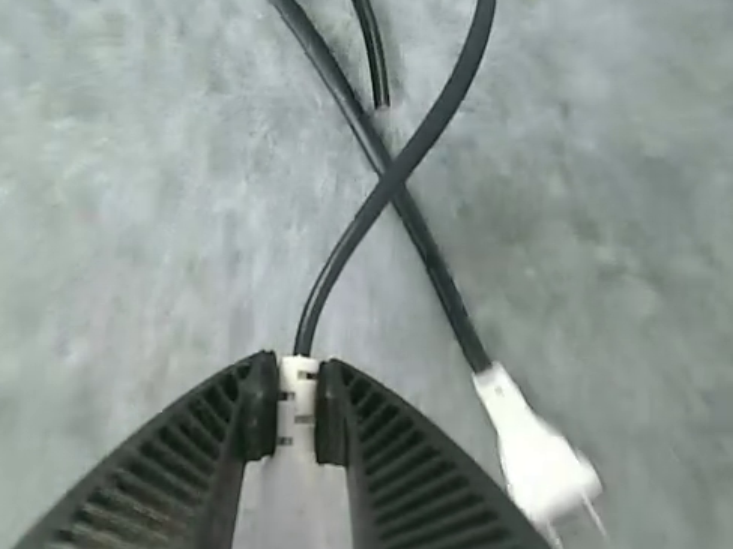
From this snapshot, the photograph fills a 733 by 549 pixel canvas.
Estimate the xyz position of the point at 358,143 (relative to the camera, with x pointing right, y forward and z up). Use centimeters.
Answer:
(-0.2, 17.9, 3.5)

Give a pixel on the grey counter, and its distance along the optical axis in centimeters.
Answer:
[45,179], 18.1 centimeters

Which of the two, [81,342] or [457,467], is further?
[81,342]

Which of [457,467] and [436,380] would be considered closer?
[457,467]

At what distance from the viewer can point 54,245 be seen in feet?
0.60

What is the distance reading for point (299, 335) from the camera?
18.0 centimetres

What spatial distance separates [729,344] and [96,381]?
17.5 centimetres

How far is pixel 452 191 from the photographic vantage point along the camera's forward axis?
0.600 ft

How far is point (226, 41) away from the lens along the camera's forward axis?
0.17m

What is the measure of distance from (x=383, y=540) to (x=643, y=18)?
15.3cm

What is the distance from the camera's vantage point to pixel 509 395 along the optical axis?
18.8 cm

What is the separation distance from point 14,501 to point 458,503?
14.5cm

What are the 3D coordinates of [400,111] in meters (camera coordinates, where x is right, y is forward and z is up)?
(0.009, 0.178, 0.043)

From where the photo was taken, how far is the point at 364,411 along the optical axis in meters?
0.12

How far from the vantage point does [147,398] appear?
0.608 ft

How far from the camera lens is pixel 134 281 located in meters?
0.18

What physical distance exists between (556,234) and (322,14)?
8.5cm
